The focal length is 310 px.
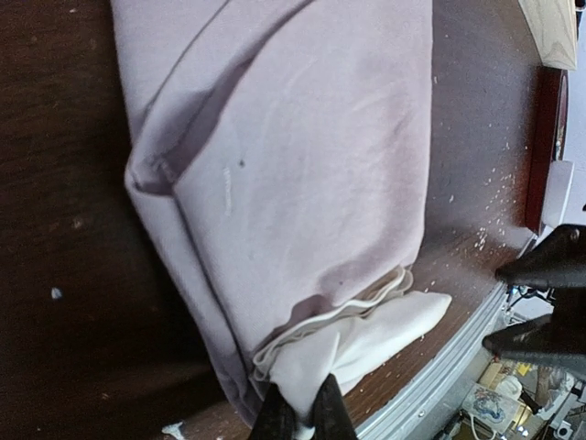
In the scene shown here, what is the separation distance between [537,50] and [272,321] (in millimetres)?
425

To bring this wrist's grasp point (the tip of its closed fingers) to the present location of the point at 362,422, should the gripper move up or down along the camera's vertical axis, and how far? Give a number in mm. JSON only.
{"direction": "down", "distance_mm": 85}

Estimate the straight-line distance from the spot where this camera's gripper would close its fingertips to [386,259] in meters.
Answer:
0.055

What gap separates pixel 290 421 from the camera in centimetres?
7.1

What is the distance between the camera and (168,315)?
0.071 m

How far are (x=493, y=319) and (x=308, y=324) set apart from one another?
0.470 m

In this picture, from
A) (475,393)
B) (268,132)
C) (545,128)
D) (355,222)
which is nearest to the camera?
(268,132)

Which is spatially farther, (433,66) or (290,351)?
(433,66)

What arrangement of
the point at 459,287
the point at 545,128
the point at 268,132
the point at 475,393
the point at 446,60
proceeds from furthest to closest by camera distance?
the point at 475,393 → the point at 545,128 → the point at 459,287 → the point at 446,60 → the point at 268,132

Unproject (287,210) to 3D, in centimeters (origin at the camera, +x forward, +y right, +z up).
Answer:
(8.0, -0.4, 0.5)

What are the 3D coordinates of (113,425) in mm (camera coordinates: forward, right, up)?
(66, -56, -58)

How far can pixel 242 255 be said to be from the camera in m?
0.073

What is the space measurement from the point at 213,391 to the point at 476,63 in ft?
0.676

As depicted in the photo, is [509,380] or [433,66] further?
[509,380]

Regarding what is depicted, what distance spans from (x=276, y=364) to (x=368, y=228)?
0.053 m

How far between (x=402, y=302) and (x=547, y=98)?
38.4 centimetres

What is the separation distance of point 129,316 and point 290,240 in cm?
4.7

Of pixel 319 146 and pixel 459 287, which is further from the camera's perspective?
pixel 459 287

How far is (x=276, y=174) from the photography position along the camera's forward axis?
0.243 feet

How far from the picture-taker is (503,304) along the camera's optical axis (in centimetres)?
43.6

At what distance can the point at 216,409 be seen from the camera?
0.302 feet

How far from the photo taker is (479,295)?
0.957 ft

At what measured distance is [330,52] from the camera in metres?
0.072

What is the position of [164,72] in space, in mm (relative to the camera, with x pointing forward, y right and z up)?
(51, -27, 31)

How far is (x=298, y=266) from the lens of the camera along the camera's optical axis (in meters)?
0.088

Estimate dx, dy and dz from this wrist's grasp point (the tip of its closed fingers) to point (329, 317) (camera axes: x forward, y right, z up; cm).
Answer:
(0.6, 0.8, 2.3)

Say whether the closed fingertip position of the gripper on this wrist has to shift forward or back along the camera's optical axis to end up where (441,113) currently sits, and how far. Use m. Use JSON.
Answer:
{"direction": "forward", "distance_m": 0.035}
